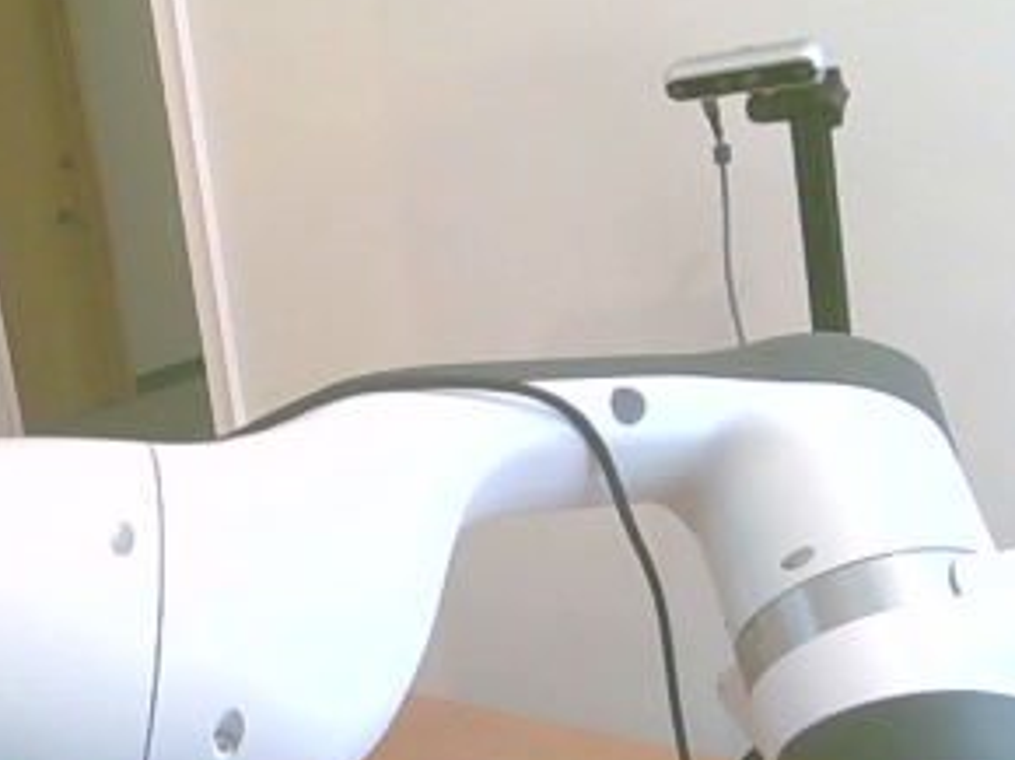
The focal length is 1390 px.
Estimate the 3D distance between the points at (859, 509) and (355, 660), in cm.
19.6
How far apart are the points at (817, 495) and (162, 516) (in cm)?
22.7
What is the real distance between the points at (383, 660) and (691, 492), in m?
0.186
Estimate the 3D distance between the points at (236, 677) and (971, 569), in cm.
24.5
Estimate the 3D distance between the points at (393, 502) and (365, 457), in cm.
1.8
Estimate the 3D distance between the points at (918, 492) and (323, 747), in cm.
22.8
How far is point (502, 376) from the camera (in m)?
0.461
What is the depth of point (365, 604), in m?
0.369
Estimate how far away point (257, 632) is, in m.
0.353
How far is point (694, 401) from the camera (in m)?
0.482
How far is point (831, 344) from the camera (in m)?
0.493
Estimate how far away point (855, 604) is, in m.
0.441
